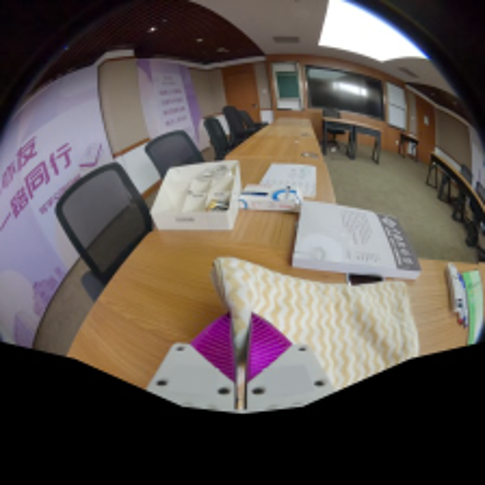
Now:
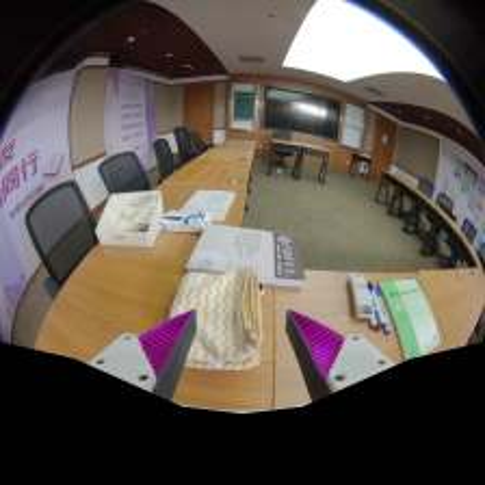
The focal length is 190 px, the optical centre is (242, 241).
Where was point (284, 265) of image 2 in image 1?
[401, 253]
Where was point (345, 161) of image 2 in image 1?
[394, 141]
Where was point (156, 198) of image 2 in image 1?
[233, 168]
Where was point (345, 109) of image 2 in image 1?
[386, 88]
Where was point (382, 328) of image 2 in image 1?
[463, 321]
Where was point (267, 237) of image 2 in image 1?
[372, 217]
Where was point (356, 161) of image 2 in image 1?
[404, 141]
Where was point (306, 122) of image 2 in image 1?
[350, 101]
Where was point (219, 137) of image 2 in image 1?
[267, 117]
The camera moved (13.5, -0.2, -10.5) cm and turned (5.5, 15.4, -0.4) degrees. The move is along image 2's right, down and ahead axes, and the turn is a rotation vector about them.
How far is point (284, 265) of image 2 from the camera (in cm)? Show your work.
Same point in image 1: (401, 253)
Lens distortion: too large to triangulate
Estimated depth ≈ 46.2 cm
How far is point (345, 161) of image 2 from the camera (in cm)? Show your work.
Same point in image 1: (394, 141)
Lens distortion: too large to triangulate
Estimated depth ≈ 495.4 cm
